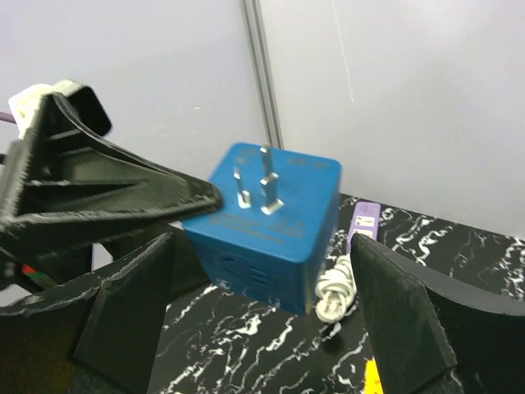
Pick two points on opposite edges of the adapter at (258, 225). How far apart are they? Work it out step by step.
True span ≈ 7.7 cm
Endpoints: (238, 292), (281, 149)
Apparent span = √((281 − 238)² + (292 − 149)²) = 149 px
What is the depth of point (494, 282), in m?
0.489
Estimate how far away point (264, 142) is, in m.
0.840
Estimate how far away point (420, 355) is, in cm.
8.4
